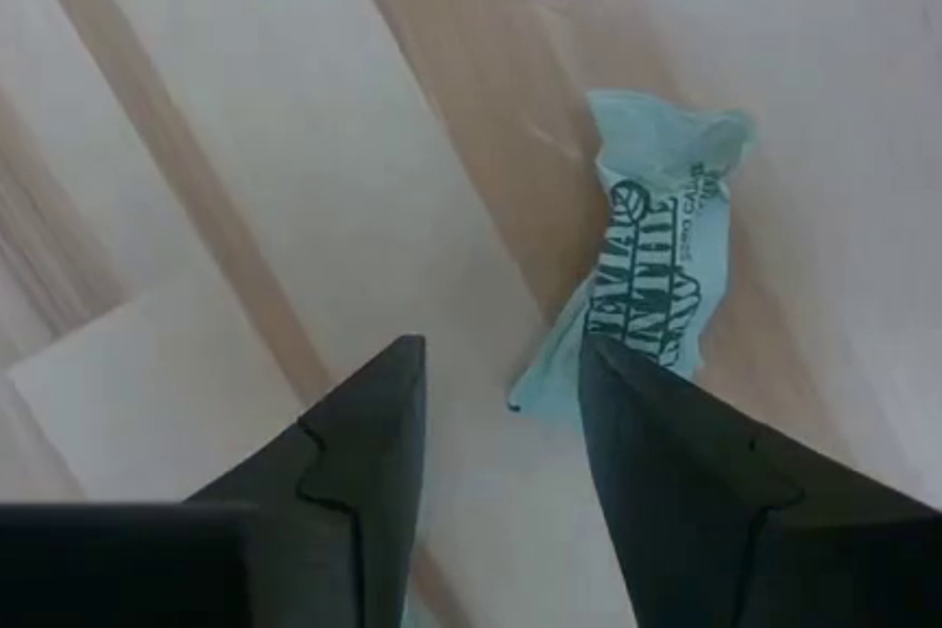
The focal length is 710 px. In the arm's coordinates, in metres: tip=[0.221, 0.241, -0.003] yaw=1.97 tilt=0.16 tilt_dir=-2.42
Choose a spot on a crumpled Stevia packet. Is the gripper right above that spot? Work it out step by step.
Crumpled Stevia packet: at (648, 271)
Going straight down, the gripper lands at: (502, 334)
Gap right in the picture ≈ 0.023 m
Gap up in the picture ≈ 0.012 m
Picture right, in the arm's axes = (cos(yaw), sin(yaw)) = (cos(1.97), sin(1.97)) = (-0.389, 0.921)
Picture up, in the arm's axes = (-sin(yaw), cos(yaw)) = (-0.921, -0.389)
Move = gap right * picture right + gap up * picture up = 0.023 * (-0.389, 0.921) + 0.012 * (-0.921, -0.389) = (-0.020, 0.017) m
Goal = tip + move = (0.221, 0.241) + (-0.020, 0.017) = (0.201, 0.258) m
Length of the move = sqrt((-0.020)^2 + 0.017^2) = 0.026 m
Lined up (within 0.02 m)? 0.026 >= 0.02, so no
